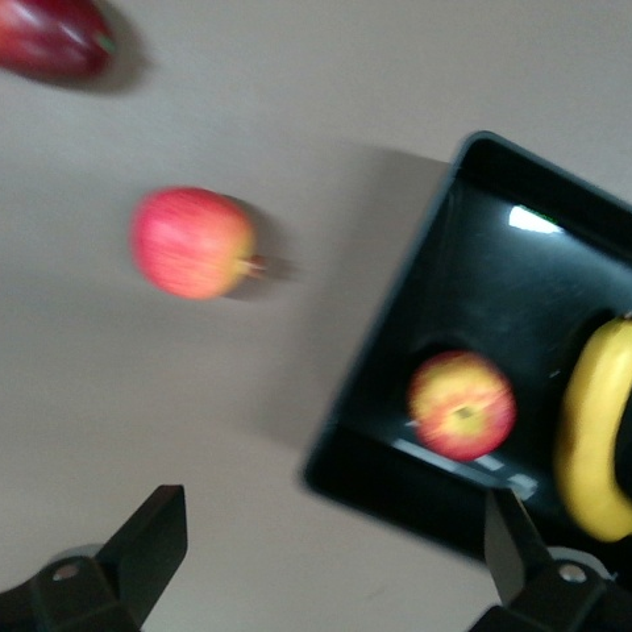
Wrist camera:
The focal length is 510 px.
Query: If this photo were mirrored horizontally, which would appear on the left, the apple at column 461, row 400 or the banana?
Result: the banana
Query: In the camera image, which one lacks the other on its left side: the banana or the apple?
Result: the apple
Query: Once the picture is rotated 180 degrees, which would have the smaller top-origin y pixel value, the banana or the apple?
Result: the banana
